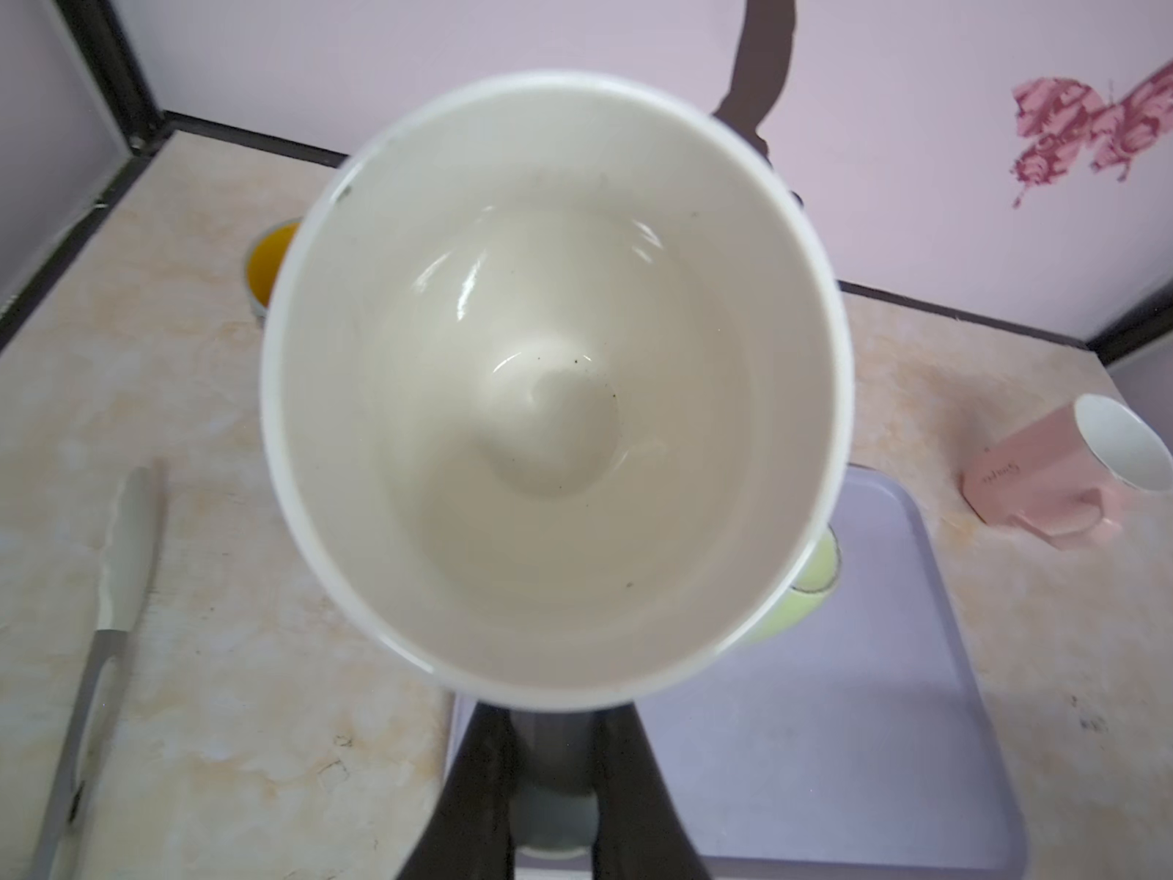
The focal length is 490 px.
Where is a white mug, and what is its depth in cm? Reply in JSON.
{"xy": [497, 309], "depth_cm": 10.5}
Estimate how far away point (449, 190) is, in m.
0.080
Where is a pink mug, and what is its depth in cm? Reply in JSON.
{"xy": [1054, 484], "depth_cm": 39.1}
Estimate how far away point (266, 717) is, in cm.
27.6
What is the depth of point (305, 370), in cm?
7.1
